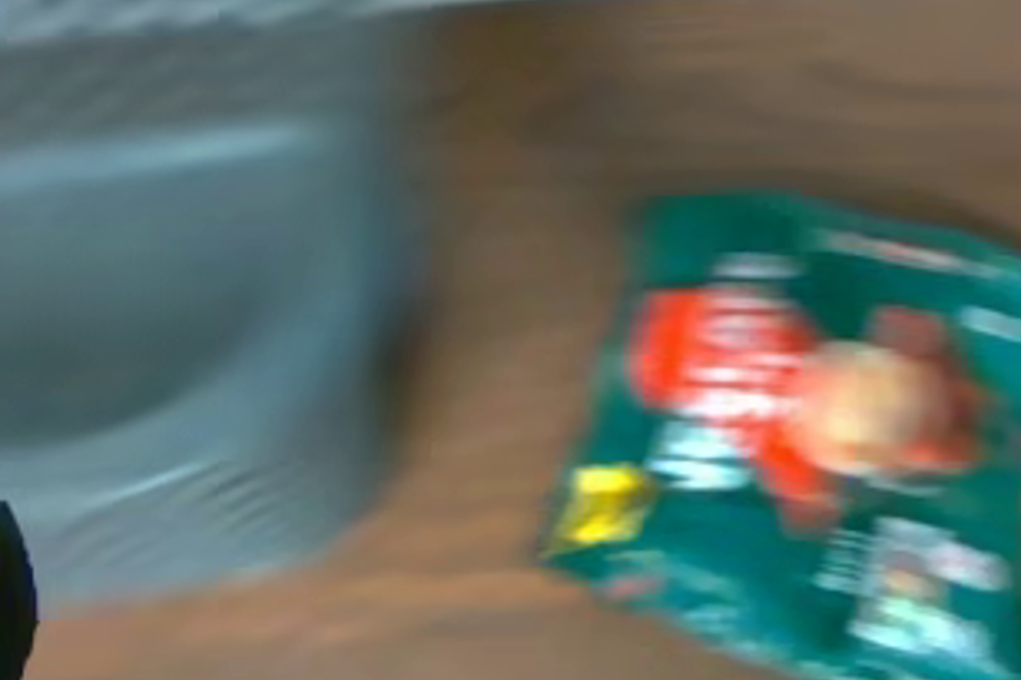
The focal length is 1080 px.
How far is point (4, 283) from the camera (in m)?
0.517
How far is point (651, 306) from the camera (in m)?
0.523
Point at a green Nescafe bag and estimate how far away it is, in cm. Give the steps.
Position in the image: (853, 369)
Edges: (795, 673), (932, 230)
Size in pixels = sqrt((932 - 795)^2 + (673 - 230)^2) = 464 px
Actual size: about 19.5 cm
Depth = focal length * actual size / size in pixels = 1080 * 19.5 / 464 = 45.4 cm
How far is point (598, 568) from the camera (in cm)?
45.0
